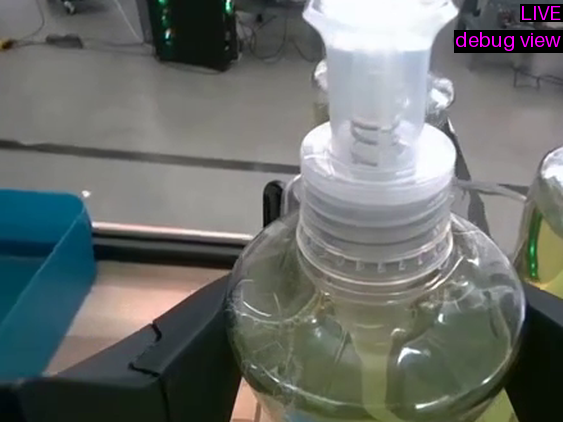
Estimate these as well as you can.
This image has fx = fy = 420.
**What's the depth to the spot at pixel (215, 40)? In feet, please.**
8.5 ft

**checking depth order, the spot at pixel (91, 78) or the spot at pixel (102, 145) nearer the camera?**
The spot at pixel (102, 145)

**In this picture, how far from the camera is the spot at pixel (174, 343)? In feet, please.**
0.2 ft

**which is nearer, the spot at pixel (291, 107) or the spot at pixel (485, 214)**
The spot at pixel (485, 214)

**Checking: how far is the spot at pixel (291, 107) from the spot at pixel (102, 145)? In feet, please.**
3.3 ft

